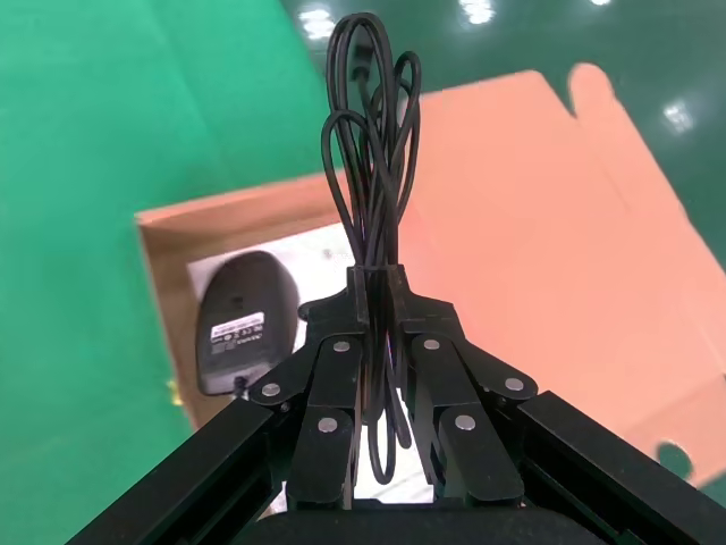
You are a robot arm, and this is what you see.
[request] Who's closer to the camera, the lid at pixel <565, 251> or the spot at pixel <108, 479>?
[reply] spot at pixel <108, 479>
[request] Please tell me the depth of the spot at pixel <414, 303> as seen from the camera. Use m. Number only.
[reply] 0.135
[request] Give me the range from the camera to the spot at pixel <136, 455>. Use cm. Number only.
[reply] 28.8
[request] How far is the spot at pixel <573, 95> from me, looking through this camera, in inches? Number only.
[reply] 19.7
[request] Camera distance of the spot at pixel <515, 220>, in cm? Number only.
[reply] 40.6
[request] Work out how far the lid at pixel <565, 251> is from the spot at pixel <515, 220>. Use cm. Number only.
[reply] 5.2
